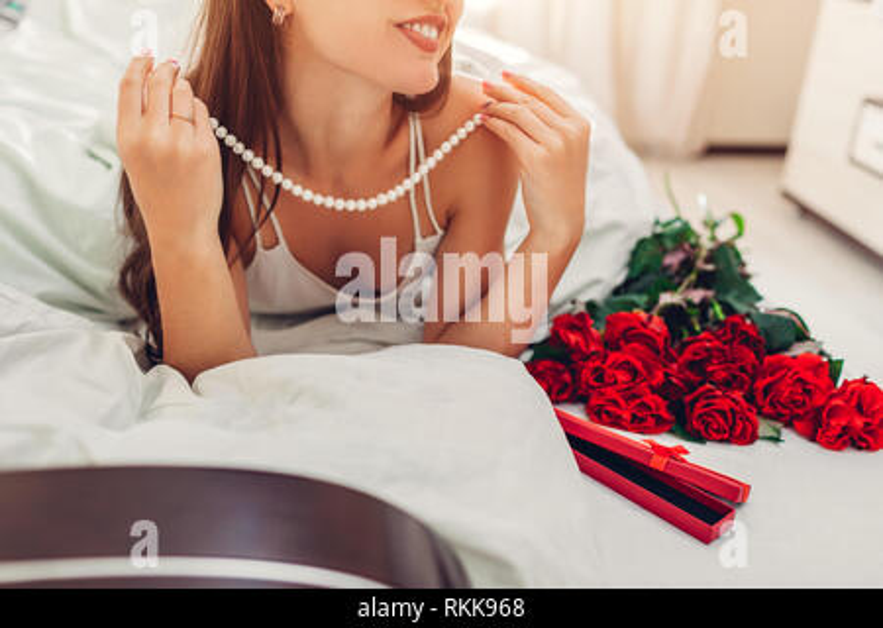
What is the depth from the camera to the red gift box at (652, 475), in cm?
82.9
